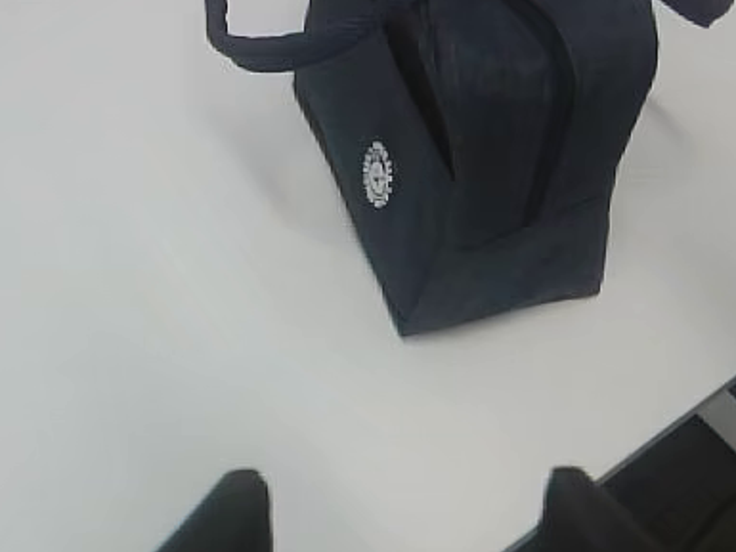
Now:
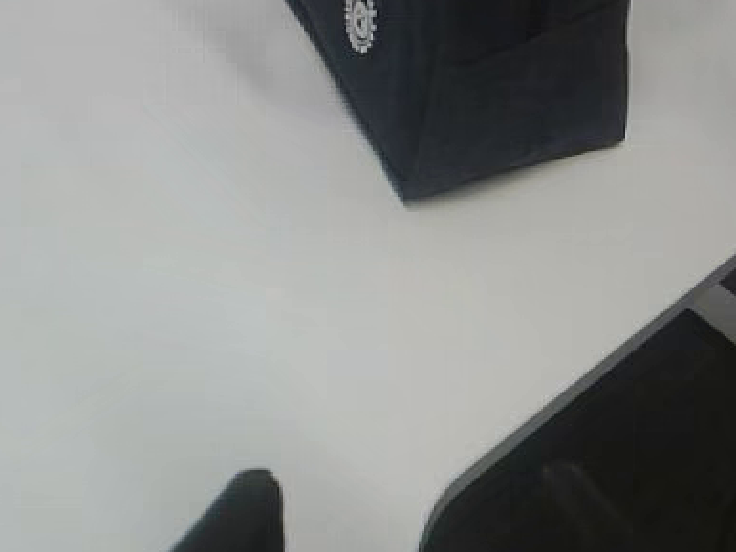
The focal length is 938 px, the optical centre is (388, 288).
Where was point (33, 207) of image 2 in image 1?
[67, 311]
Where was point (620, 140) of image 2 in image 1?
[597, 292]
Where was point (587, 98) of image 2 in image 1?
[571, 263]
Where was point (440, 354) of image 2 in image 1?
[423, 488]
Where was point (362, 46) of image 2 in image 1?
[376, 201]
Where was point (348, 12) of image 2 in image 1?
[367, 166]
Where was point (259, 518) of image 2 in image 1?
on the gripper
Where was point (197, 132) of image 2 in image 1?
[220, 248]
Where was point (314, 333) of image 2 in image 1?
[313, 458]
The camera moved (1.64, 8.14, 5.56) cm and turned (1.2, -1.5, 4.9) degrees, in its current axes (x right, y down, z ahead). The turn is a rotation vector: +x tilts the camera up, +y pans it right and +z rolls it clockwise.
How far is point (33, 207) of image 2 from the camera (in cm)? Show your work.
In image 1: (67, 311)
Lens distortion: small
Without the rotation = (67, 311) rotated by (-1.2, 1.5, -4.9) degrees = (98, 356)
Shift in y = 356 − 207 = 149 px
Pixels from centre = 356 − 288 = 68 px
Depth = (focal length × move down − pixels from centre × move ahead) ÷ shift = (938 × 8.14 − 68 × 5.56) ÷ 149 = (7635.32 − 378.08) ÷ 149 = 7257.24 ÷ 149 = 48.7 cm
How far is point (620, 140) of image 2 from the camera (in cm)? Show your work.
In image 1: (597, 292)
Lens distortion: small
Without the rotation = (597, 292) rotated by (-1.2, 1.5, -4.9) degrees = (623, 293)
Shift in y = 293 − 140 = 153 px
Pixels from centre = 293 − 288 = 5 px
Depth = (focal length × move down − pixels from centre × move ahead) ÷ shift = (938 × 8.14 − 5 × 5.56) ÷ 153 = (7635.32 − 27.8) ÷ 153 = 7607.52 ÷ 153 = 49.7 cm
